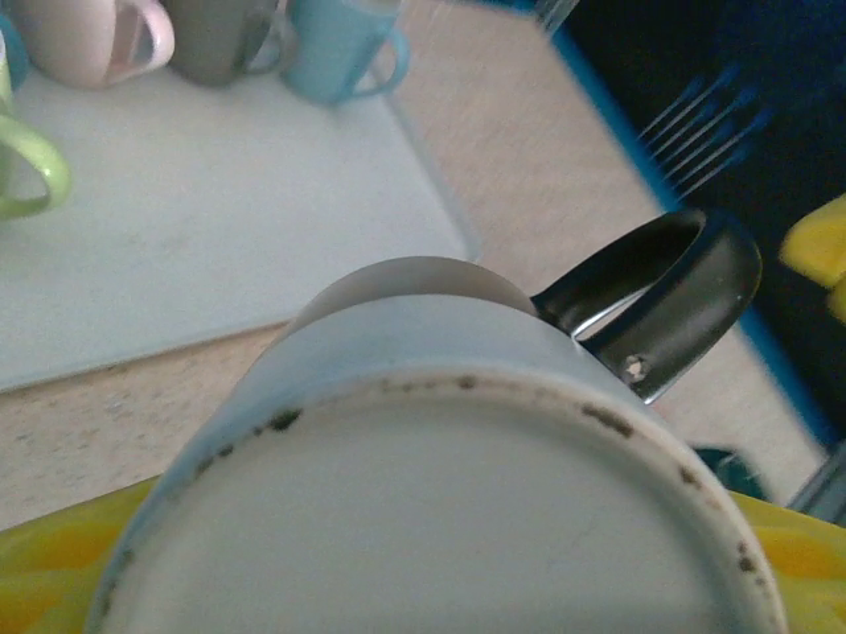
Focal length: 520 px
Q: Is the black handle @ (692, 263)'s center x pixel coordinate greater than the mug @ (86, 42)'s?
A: yes
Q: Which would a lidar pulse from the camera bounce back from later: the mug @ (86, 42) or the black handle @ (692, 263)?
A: the mug
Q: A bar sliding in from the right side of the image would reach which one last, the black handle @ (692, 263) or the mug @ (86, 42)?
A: the mug
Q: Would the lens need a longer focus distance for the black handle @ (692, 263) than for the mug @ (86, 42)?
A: no
